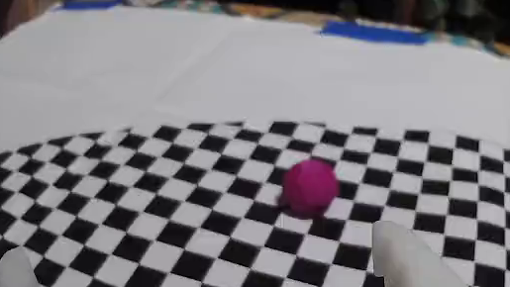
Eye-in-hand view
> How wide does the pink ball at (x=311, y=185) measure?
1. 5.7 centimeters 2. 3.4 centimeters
2
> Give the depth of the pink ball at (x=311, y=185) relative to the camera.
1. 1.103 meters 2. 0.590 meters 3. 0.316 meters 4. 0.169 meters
3
